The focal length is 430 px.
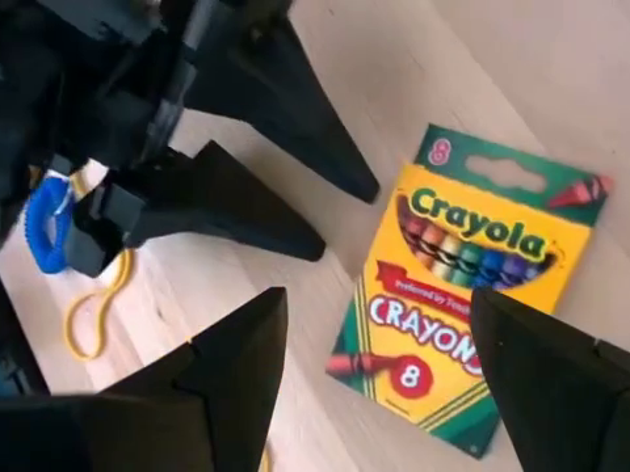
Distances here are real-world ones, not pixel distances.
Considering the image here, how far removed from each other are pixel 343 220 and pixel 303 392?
0.09 m

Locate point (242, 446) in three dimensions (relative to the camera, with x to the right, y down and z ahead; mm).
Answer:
(-12, 36, 75)

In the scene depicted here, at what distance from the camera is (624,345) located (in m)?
0.14

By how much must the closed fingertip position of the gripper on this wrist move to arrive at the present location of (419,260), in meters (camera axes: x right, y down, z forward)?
(0.023, -0.008, 0.058)

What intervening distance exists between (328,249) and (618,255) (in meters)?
0.11

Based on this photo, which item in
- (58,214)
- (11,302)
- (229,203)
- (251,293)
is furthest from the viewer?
(11,302)

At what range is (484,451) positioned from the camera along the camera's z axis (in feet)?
0.52

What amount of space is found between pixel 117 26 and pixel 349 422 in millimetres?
176

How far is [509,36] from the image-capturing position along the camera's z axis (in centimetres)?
15.7

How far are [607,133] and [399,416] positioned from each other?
133 mm

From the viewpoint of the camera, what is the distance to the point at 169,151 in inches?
7.33

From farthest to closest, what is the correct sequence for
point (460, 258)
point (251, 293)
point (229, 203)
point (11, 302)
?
1. point (11, 302)
2. point (251, 293)
3. point (229, 203)
4. point (460, 258)

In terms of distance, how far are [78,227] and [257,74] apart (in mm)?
104

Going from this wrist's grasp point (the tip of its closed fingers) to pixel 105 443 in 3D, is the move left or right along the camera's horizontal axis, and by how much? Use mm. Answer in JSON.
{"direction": "left", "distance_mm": 36}

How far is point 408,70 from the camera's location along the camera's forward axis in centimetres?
17.6

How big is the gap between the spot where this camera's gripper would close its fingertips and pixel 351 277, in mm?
83

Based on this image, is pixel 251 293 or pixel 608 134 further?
pixel 251 293

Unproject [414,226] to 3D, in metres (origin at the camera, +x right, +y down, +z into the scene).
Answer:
(0.039, -0.004, 0.166)

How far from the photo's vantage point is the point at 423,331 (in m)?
0.17

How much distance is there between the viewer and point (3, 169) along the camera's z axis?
0.11 meters

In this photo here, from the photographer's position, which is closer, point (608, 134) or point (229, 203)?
point (608, 134)

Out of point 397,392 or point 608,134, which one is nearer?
point 608,134

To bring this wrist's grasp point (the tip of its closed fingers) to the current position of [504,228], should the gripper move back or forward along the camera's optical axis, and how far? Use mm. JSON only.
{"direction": "forward", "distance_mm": 42}

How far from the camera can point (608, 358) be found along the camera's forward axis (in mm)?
65

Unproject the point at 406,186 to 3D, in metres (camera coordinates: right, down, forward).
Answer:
(0.036, -0.020, 0.167)

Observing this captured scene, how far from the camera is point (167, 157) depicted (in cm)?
18.3

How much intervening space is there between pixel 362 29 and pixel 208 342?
0.525ft
